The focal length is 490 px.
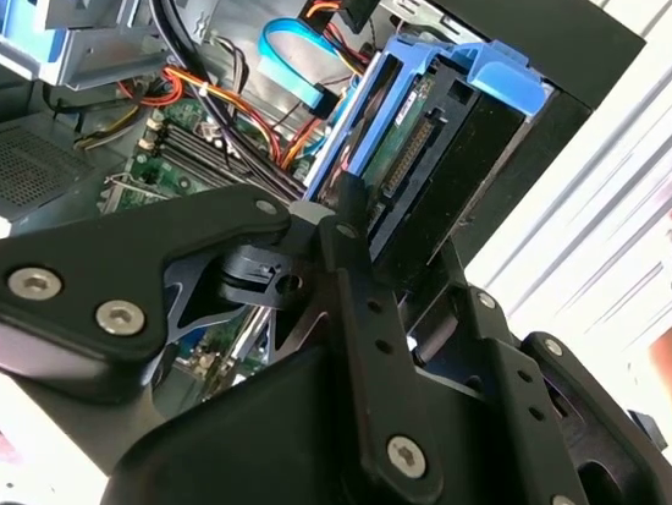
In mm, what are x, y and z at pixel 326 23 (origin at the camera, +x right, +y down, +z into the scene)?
(-5, -116, 246)

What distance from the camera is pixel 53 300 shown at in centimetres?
6.8

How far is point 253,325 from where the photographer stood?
1.390 ft

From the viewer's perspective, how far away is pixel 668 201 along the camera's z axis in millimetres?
413

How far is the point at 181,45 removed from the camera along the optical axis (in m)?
0.312

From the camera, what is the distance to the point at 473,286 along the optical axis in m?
0.124

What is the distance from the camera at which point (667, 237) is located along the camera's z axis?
0.425 m

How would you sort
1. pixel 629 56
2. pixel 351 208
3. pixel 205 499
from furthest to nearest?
1. pixel 629 56
2. pixel 351 208
3. pixel 205 499

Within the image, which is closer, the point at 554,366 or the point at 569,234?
the point at 554,366

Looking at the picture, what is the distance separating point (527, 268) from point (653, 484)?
39.3 cm

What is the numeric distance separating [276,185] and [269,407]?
0.305 m

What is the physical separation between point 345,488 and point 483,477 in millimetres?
26

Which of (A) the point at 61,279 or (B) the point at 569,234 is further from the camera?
(B) the point at 569,234

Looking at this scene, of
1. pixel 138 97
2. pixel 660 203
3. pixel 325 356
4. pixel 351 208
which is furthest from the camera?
pixel 660 203

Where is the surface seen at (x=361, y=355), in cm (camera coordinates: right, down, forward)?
(0.4, 1.7, 7.8)

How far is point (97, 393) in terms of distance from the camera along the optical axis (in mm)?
68

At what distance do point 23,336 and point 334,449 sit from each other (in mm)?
44

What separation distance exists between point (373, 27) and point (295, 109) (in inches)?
3.69

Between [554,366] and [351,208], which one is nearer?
[554,366]

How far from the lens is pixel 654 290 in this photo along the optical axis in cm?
45.1

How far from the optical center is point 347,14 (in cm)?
21.2

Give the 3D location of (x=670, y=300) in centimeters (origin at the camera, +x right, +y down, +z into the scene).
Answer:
(32.1, 4.6, 45.2)

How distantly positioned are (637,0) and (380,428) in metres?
0.418
